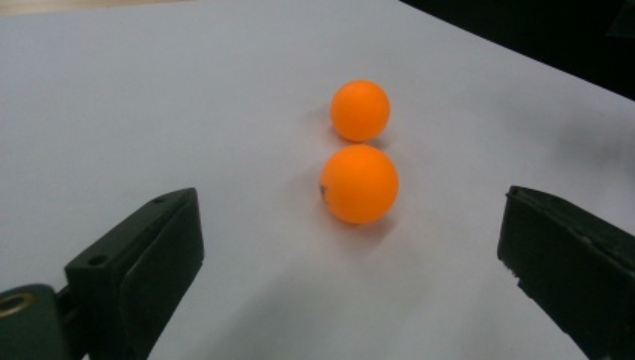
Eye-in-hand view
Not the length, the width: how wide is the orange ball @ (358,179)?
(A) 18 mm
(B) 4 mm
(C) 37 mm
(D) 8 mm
C

